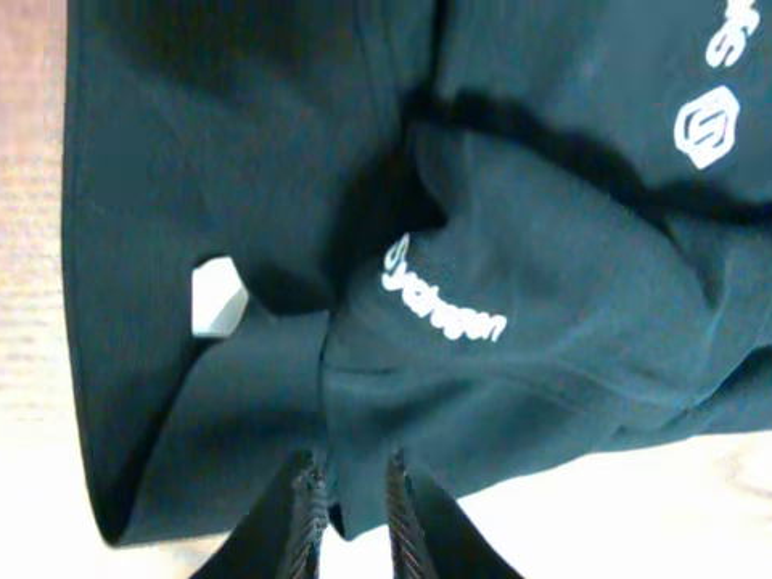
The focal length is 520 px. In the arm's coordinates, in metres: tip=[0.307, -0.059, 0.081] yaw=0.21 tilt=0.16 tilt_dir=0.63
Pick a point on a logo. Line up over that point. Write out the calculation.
Logo: at (460, 322)
Spot straight below the gripper: (316, 300)
Error right in the picture ≈ 0.038 m
Error up in the picture ≈ 0.005 m, after correcting for the viewing angle (in raw pixels, the point is below the landing spot)
Picture right, in the arm's axes = (cos(yaw), sin(yaw)) = (cos(0.21), sin(0.21)) = (0.978, 0.208)
Picture up, in the arm's axes = (-sin(yaw), cos(yaw)) = (-0.208, 0.978)
Move = error right * picture right + error up * picture up = 0.038 * (0.978, 0.208) + 0.005 * (-0.208, 0.978) = (0.036, 0.013) m
Goal = tip + move = (0.307, -0.059) + (0.036, 0.013) = (0.343, -0.046) m
Length of the move = sqrt(0.036^2 + 0.013^2) = 0.038 m
Lined up to begin with (within 0.02 m)? 0.038 >= 0.02, so no
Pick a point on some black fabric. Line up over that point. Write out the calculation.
Black fabric: at (293, 134)
Spot straight below the gripper: (316, 300)
Error right in the picture ≈ -0.005 m
Error up in the picture ≈ 0.052 m
Picture right, in the arm's axes = (cos(yaw), sin(yaw)) = (cos(0.21), sin(0.21)) = (0.978, 0.208)
Picture up, in the arm's axes = (-sin(yaw), cos(yaw)) = (-0.208, 0.978)
Move = error right * picture right + error up * picture up = -0.005 * (0.978, 0.208) + 0.052 * (-0.208, 0.978) = (-0.016, 0.050) m
Goal = tip + move = (0.307, -0.059) + (-0.016, 0.050) = (0.291, -0.009) m
Length of the move = sqrt((-0.016)^2 + 0.050^2) = 0.052 m
Lined up to begin with (within 0.02 m)? 0.052 >= 0.02, so no
